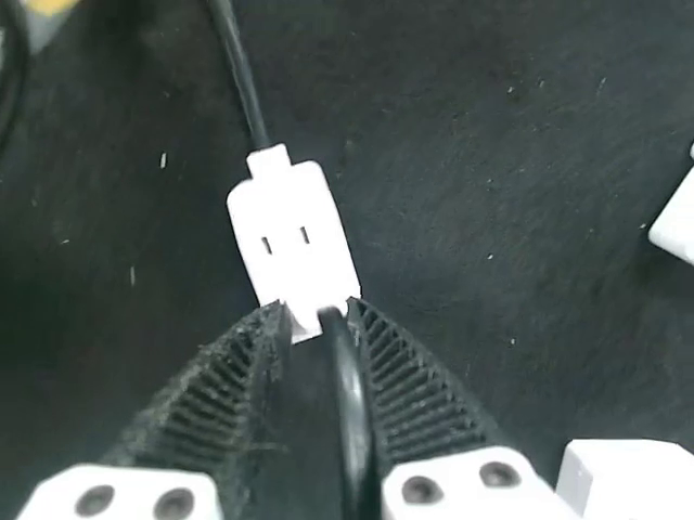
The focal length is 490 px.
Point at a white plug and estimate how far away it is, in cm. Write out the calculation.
Pixel: (283, 211)
Endpoints: (260, 151), (317, 311)
Apparent size = √((317 - 260)² + (311 - 151)²) = 170 px
Real size ≈ 4.7 cm
Depth = focal length × real size / apparent size = 490 × 4.7 / 170 = 13.5 cm
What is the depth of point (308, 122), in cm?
13.6
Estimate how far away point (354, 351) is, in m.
0.11
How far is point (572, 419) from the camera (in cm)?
16.7
